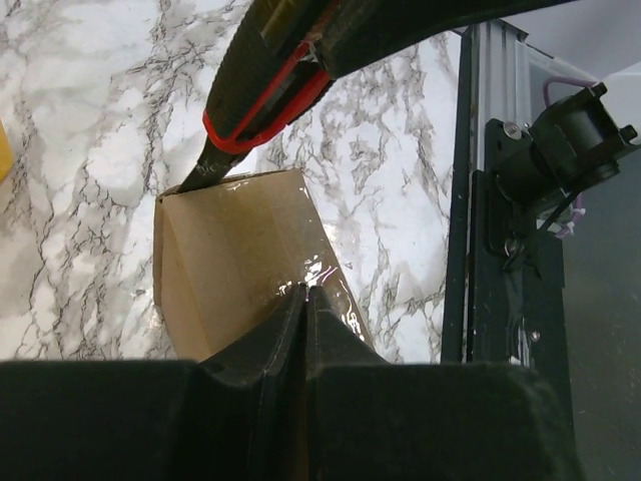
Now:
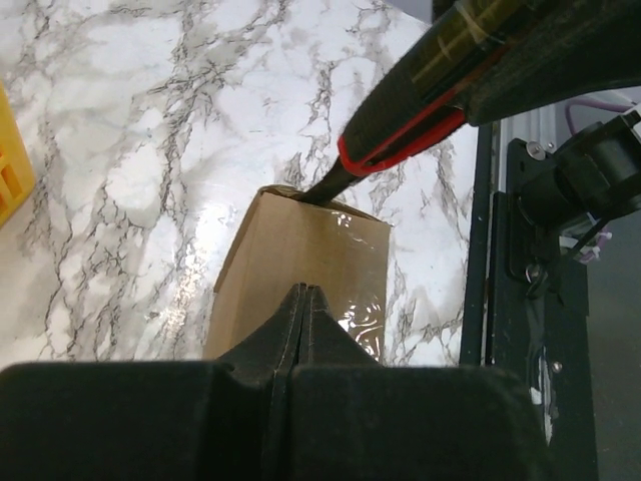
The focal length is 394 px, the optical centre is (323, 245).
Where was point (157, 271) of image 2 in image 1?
[142, 249]
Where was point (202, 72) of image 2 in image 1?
[182, 52]
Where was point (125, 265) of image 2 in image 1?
[109, 243]
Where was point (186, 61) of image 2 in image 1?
[165, 41]
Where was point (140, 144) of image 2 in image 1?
[121, 124]
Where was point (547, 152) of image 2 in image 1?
[523, 132]
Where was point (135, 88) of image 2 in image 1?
[114, 68]
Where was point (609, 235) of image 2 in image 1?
[583, 211]
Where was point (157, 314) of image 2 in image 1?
[143, 291]
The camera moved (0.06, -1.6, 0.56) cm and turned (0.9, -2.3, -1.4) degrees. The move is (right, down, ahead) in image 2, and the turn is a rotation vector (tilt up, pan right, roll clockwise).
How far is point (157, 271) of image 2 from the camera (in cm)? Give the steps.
In image 1: (142, 249)
Lens distortion: small
Corrected for the turn = (142, 249) rotated by (-0.9, 2.3, 1.4) degrees = (161, 251)
Parallax in y = 251 − 271 = -20 px
Pixels from centre = 251 − 245 = 6 px
Depth = (focal length × move down − pixels from centre × move ahead) ÷ parallax = (394 × (-1.6) − 6 × 0.56) ÷ (-20) = (-630.4 − 3.36) ÷ (-20) = -633.76 ÷ (-20) = 31.7 cm
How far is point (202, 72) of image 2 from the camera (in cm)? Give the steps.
In image 1: (182, 52)
Lens distortion: small
Corrected for the turn = (182, 52) rotated by (-0.9, 2.3, 1.4) degrees = (205, 59)
Parallax in y = 59 − 72 = -13 px
Pixels from centre = 59 − 245 = -186 px
Depth = (focal length × move down − pixels from centre × move ahead) ÷ parallax = (394 × (-1.6) − (-186) × 0.56) ÷ (-13) = (-630.4 − (-104.16)) ÷ (-13) = -526.24 ÷ (-13) = 40.5 cm
